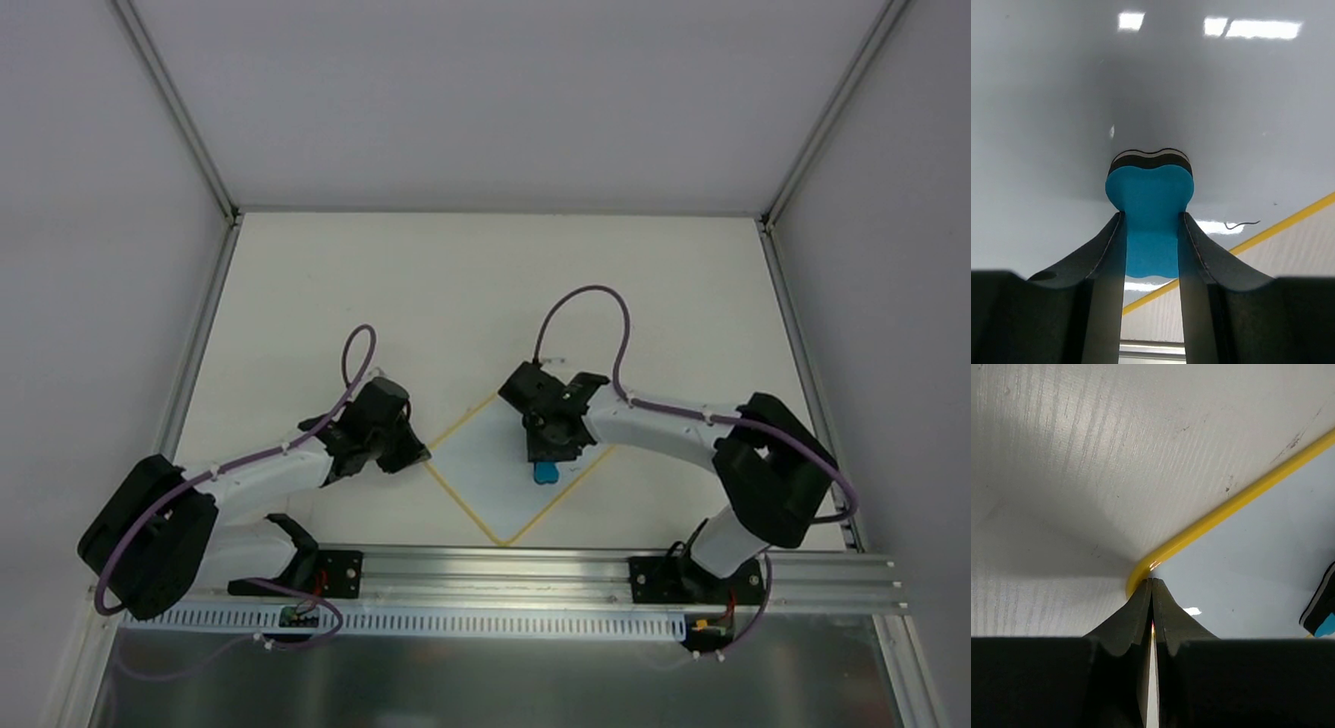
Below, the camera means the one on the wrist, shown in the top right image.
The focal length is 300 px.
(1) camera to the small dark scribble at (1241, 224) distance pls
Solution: 16.7 cm
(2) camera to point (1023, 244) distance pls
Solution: 18.1 cm
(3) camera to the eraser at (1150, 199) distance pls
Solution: 13.7 cm
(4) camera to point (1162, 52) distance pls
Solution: 12.3 cm
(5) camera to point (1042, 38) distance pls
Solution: 12.2 cm
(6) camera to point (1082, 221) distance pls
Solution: 17.0 cm
